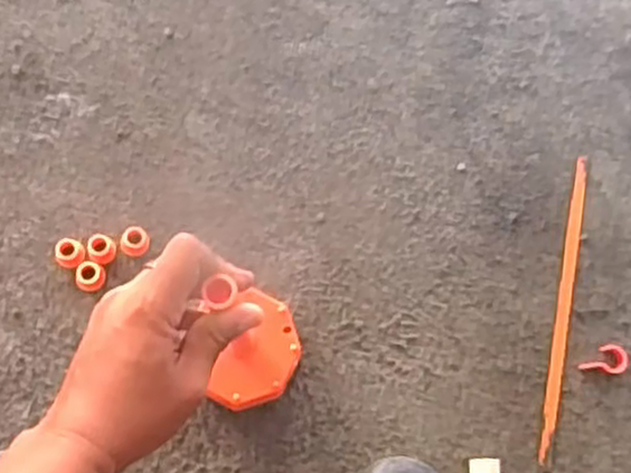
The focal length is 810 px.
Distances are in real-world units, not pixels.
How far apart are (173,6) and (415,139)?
29.1cm

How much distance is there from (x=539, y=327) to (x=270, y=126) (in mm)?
326

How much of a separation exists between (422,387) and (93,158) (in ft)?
1.268

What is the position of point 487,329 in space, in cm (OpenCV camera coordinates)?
(16.1, 8.7, 78.6)

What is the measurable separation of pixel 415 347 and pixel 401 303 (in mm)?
43

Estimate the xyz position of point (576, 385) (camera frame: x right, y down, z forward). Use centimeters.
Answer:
(24.0, 13.6, 77.7)

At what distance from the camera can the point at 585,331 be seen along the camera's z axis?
2.600 feet

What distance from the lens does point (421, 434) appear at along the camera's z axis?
0.753 m

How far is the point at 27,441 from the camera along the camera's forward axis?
0.420 metres

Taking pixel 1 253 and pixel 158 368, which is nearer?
pixel 158 368

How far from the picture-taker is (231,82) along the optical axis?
0.824 meters

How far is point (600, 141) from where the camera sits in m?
0.844

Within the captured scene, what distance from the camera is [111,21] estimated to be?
82.6 centimetres

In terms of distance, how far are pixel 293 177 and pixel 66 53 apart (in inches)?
10.59

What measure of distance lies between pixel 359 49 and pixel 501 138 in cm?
17.3

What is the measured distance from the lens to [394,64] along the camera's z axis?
2.778 feet

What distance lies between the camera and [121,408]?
0.425m

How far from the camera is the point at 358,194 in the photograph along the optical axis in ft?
2.653

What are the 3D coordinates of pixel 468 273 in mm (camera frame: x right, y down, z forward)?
(146, 34, 797)
